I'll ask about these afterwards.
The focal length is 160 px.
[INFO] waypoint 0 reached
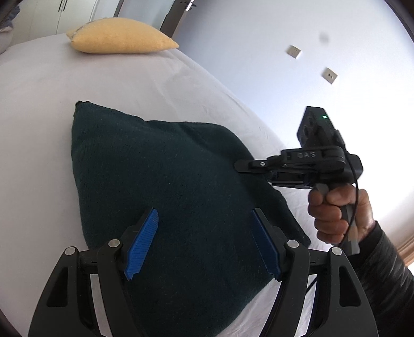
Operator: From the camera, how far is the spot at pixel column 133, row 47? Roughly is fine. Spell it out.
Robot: Sixteen inches
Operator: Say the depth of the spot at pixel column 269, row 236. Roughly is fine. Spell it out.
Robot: Three inches
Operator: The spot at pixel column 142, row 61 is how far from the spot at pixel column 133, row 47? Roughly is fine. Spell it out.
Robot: Three inches
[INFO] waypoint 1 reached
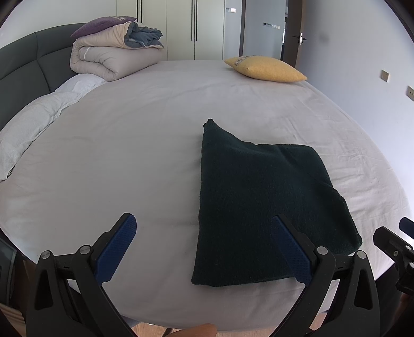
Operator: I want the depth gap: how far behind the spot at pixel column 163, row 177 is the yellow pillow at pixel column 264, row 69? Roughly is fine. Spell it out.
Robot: Fifteen inches
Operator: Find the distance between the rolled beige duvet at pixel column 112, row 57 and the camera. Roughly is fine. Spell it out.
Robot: Twenty-eight inches
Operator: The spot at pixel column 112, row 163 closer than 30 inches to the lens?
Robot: Yes
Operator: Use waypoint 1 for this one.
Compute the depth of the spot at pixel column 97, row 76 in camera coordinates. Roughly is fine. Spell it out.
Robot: Twenty-nine inches
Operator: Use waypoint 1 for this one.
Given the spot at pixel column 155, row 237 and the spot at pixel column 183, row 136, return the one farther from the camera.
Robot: The spot at pixel column 183, row 136
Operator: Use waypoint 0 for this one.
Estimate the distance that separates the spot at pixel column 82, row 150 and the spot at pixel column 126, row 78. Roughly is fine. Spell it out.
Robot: Eleven inches
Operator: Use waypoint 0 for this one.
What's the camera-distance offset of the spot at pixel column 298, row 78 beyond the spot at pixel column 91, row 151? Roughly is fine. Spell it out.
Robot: Thirty-seven inches
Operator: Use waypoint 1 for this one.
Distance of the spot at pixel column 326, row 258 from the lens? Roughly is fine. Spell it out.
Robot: Two inches
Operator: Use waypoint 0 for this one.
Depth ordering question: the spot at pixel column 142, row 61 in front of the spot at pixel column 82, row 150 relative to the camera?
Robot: No
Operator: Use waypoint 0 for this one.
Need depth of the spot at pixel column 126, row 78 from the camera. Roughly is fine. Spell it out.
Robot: Twelve inches
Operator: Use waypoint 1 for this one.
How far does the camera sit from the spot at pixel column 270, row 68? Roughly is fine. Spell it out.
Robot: Twenty-six inches
